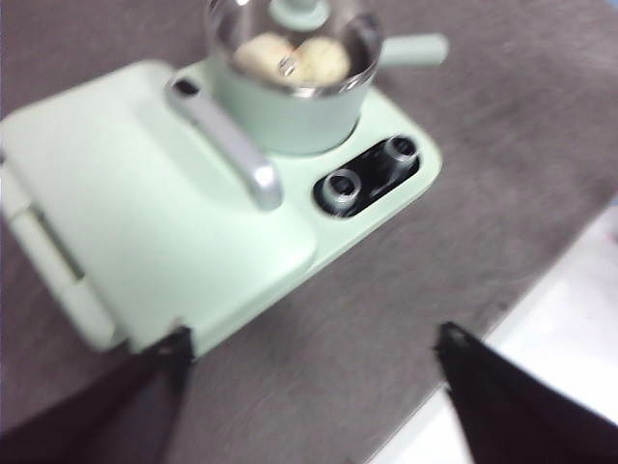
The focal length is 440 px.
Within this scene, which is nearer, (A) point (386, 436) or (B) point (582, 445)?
(B) point (582, 445)

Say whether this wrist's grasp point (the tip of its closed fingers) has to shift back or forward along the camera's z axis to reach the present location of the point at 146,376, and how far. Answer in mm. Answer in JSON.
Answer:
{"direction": "back", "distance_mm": 29}

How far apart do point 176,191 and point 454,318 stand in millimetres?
288

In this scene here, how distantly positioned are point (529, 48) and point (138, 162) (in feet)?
1.949

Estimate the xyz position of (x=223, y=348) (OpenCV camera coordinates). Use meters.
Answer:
(-0.082, 0.103, 0.389)

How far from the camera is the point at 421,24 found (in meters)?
0.647

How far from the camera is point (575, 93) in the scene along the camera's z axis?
629 mm

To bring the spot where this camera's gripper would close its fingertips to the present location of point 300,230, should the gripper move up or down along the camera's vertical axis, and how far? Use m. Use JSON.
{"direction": "up", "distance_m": 0.031}

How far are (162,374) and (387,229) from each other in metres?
0.390

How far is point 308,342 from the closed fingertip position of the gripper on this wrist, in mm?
289

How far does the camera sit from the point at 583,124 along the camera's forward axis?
1.970ft

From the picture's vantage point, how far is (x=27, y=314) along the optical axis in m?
0.380

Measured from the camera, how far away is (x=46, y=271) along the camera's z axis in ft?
1.084

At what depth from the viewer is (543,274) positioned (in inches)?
18.76

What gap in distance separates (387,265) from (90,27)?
0.461 m

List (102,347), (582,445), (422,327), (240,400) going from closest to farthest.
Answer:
(582,445) → (102,347) → (240,400) → (422,327)

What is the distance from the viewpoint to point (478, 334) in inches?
16.98

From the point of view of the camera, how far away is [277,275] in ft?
1.107

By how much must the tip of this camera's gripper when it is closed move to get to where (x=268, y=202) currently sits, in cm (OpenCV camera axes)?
(-3.9, -5.4, 22.8)

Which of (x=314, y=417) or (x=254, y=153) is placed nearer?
(x=254, y=153)

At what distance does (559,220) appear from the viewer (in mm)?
515

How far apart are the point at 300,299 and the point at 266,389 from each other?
8.7cm

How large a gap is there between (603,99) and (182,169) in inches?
23.77

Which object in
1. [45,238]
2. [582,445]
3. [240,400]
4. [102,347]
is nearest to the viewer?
[582,445]

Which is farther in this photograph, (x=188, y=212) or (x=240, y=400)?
(x=240, y=400)

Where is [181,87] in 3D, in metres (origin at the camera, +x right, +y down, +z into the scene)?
(-0.110, -0.118, 0.360)

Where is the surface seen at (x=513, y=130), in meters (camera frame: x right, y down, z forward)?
(0.257, -0.134, 0.575)
